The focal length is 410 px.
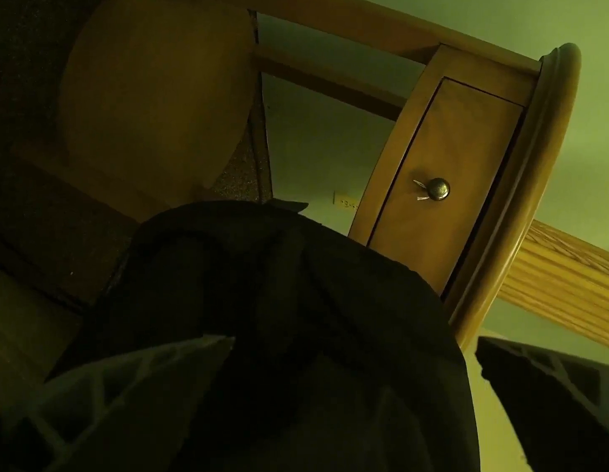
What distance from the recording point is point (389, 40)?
40.0 centimetres

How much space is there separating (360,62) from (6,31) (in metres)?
0.625

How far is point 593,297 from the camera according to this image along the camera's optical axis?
1.476 feet

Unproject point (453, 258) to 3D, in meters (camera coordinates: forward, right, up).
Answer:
(0.323, 0.122, -0.019)

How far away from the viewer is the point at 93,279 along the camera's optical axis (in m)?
0.816

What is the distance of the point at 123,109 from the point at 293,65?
0.321 m

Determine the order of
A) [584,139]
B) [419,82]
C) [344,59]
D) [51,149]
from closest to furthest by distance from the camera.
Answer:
[419,82] < [51,149] < [584,139] < [344,59]

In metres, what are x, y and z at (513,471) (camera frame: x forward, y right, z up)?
(1.077, 0.607, -0.704)

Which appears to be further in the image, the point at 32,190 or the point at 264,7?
the point at 32,190

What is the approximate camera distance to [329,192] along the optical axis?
118.8cm

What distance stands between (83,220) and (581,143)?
928mm

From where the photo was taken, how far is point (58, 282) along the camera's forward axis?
735mm

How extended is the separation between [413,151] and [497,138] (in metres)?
0.071

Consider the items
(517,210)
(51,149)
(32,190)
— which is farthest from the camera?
(32,190)

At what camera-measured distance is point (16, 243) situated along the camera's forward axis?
0.624 meters

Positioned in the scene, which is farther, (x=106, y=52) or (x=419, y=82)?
(x=106, y=52)

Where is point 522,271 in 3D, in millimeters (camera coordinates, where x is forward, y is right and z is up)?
(479, 272, -45)

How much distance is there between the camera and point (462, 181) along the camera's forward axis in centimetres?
31.8

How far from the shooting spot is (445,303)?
328mm

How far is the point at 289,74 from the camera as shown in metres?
0.744

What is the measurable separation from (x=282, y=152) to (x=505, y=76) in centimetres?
87.4

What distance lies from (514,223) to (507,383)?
21.8 cm

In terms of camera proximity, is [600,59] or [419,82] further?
[600,59]
